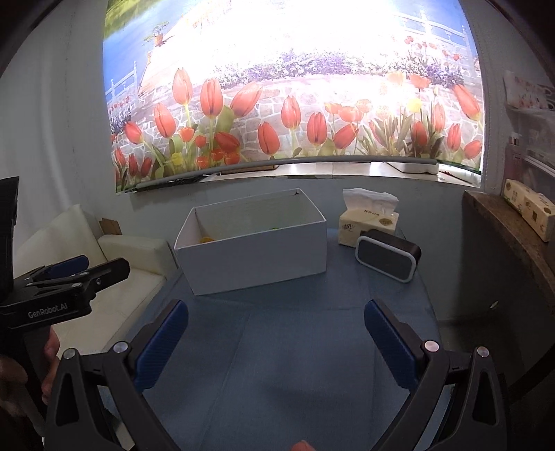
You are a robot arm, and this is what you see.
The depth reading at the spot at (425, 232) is 595 millimetres.
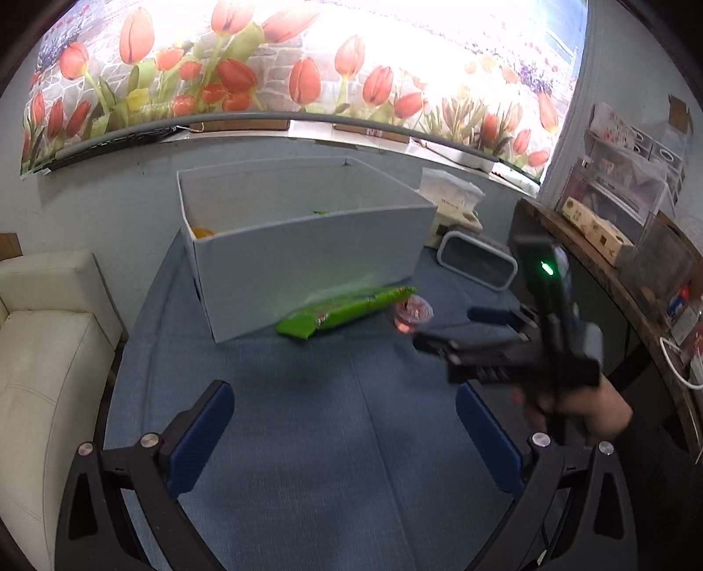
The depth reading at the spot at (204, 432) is 78 millimetres.
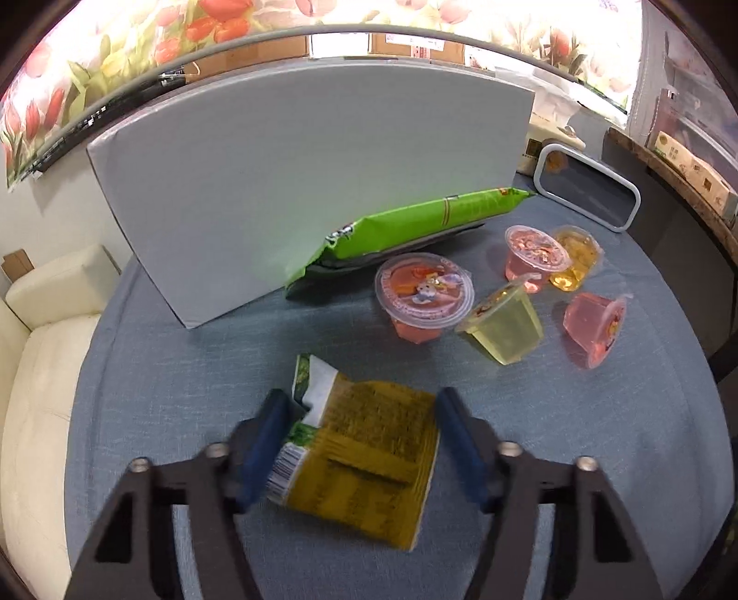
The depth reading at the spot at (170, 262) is 112 millimetres.
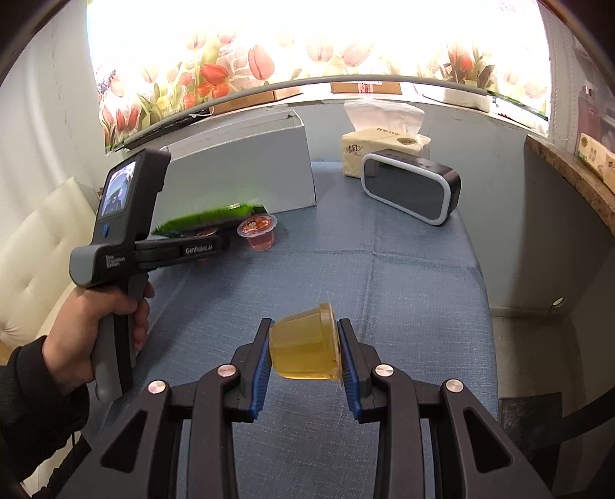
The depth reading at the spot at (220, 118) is 547 millimetres.
